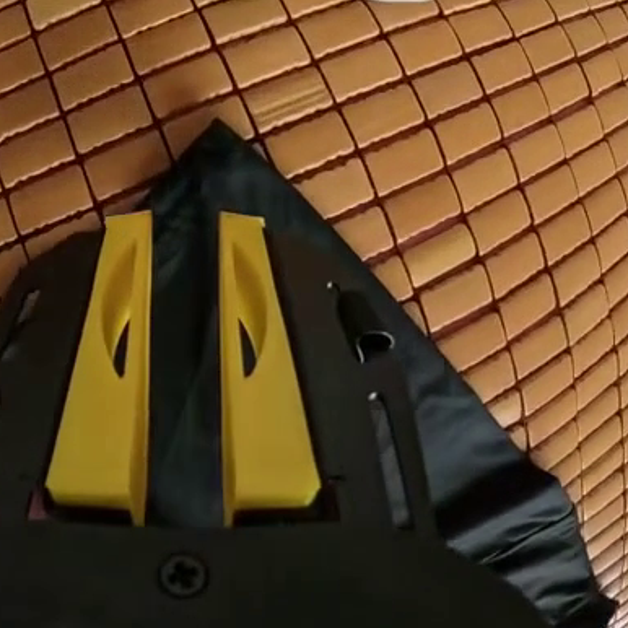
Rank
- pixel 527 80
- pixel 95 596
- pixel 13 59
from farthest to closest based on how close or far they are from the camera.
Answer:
pixel 527 80 > pixel 13 59 > pixel 95 596

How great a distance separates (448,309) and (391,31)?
13.0cm

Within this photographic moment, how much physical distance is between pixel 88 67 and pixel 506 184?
20.2cm

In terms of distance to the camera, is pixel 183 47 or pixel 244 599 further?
pixel 183 47

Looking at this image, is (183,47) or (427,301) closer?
(183,47)

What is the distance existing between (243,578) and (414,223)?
17.3 cm

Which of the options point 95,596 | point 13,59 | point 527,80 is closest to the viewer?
point 95,596

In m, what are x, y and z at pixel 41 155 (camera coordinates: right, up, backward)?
(-0.113, 0.064, -0.158)

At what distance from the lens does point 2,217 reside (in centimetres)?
15.7

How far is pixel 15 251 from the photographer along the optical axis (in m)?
0.16

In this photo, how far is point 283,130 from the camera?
180 millimetres

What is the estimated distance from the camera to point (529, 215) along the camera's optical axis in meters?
0.22

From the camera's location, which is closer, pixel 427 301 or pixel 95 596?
pixel 95 596

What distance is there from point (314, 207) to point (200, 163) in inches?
2.01

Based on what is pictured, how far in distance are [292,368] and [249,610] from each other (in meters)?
0.04

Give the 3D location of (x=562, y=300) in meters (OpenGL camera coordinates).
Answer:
(0.131, 0.002, -0.229)

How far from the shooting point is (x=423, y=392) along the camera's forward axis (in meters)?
0.21

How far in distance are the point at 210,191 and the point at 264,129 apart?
0.04 metres

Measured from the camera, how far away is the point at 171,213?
0.17 m

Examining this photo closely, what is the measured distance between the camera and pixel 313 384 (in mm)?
79

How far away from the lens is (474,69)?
19.9 cm

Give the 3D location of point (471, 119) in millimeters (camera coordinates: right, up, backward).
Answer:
(78, 86, -201)

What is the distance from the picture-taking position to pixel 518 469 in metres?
0.24
